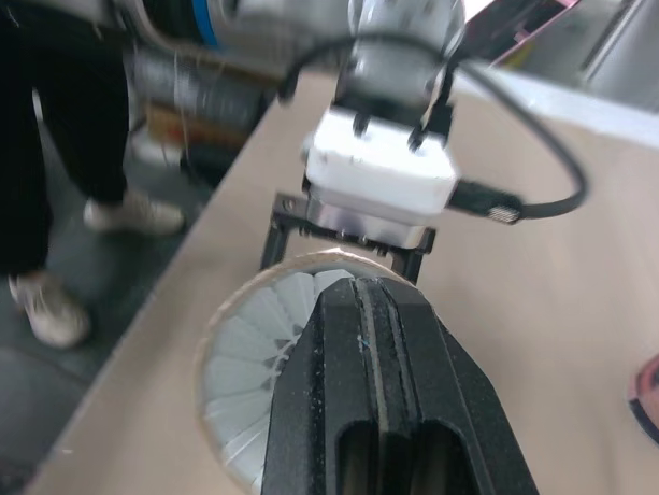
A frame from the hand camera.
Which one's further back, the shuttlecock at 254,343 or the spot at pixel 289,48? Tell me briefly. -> The spot at pixel 289,48 is the farther one.
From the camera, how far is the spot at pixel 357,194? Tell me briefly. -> Around 140 millimeters.
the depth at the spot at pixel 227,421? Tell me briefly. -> Roughly 111 millimeters.
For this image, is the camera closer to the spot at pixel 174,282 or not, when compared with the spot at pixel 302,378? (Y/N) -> N
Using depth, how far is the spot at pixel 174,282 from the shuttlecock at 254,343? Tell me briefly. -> The distance is about 167 millimeters.
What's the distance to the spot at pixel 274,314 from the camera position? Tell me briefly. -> 110 millimeters, roughly.
